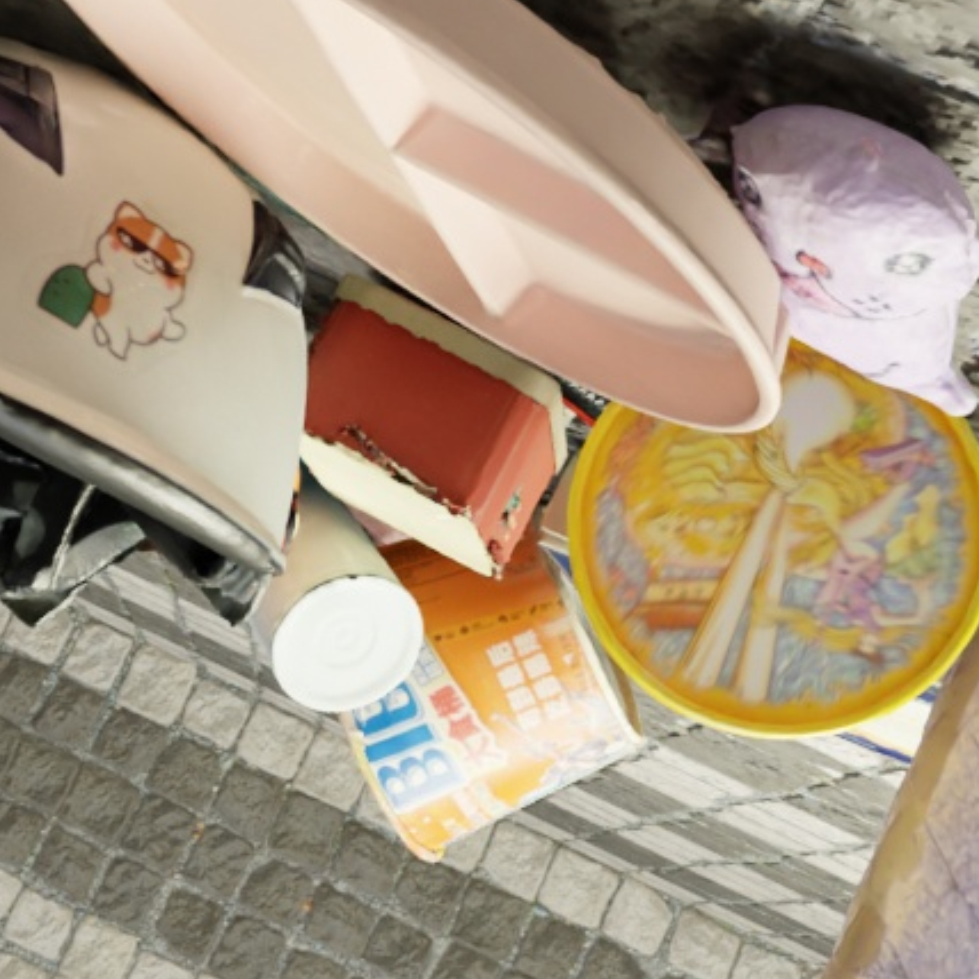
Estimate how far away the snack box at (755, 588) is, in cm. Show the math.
Opposite edges: (570, 568), (978, 568)
True size ≈ 17.8 cm
Apparent size = 978 - 570 = 408 px
Focal length ≈ 2100 px
Distance from the camera = focal length × true size / apparent size = 2100 × 17.8 / 408 = 91.6 cm
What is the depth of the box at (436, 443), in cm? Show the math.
Opposite edges: (309, 350), (557, 476)
True size ≈ 10.3 cm
Apparent size = √((557 - 309)² + (476 - 350)²) = 278 px
Distance from the camera = focal length × true size / apparent size = 2100 × 10.3 / 278 = 77.8 cm
